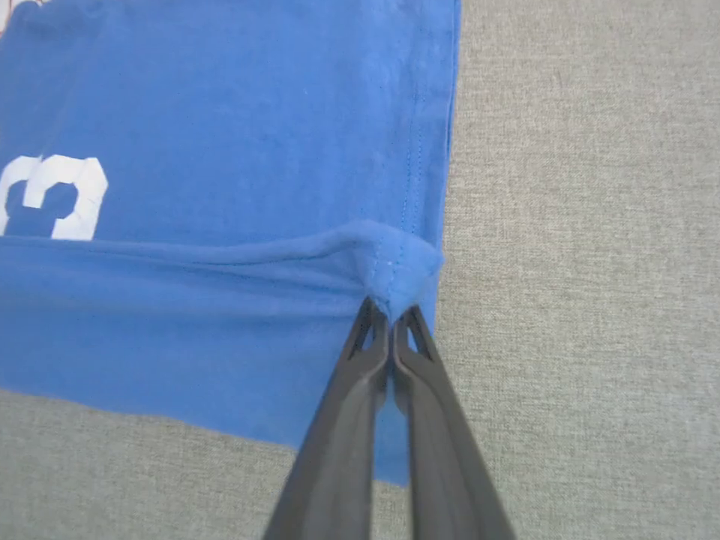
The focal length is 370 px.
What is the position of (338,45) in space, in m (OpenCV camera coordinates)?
(-0.011, -0.120, 0.196)

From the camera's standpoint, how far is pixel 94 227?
0.196 m

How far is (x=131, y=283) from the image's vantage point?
17.0cm

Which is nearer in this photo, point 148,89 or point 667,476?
point 667,476

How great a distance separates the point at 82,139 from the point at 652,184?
293mm

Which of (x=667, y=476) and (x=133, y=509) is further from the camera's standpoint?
(x=133, y=509)

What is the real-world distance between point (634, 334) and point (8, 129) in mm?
360

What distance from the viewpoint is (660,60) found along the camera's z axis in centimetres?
15.9

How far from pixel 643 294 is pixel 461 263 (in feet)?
0.232

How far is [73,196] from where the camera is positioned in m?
0.204

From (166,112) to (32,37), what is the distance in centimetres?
14.9

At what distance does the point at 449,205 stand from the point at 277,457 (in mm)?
129

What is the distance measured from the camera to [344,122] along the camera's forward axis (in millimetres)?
181

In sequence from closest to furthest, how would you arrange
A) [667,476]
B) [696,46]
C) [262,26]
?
[667,476] < [696,46] < [262,26]

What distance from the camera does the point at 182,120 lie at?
203 millimetres

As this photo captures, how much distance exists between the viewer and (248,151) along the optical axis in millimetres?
187

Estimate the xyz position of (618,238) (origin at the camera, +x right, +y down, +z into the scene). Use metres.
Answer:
(0.105, -0.013, 0.144)

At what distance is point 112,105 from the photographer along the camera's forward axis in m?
0.218

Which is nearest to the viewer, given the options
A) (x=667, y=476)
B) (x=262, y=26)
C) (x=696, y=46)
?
(x=667, y=476)

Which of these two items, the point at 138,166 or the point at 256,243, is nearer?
the point at 256,243

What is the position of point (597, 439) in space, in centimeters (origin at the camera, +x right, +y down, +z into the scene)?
(8.8, 6.3, 13.2)

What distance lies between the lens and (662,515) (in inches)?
4.87

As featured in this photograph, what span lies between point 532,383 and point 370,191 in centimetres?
10.4
